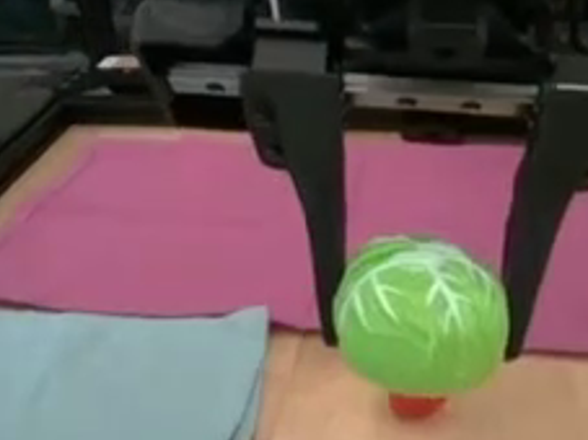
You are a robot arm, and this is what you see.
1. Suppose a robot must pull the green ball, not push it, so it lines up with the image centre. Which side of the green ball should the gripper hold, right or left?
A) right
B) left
B) left
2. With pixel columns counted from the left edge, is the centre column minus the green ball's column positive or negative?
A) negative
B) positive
A) negative
